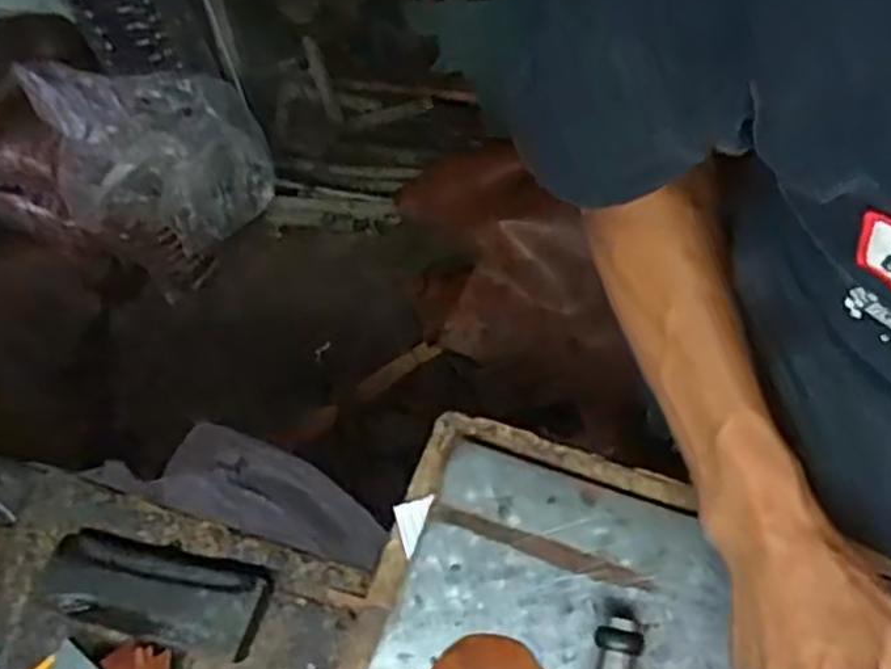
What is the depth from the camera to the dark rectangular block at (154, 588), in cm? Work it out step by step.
Edge pixels: (43, 569), (263, 618)
Actual span parallel to the image plane: about 14.6 cm
Span in the image = sqrt((263 - 43)^2 + (618 - 569)^2) = 225 px
Focal length: about 790 px
Depth = focal length * actual span / span in the image = 790 * 14.6 / 225 = 51.3 cm
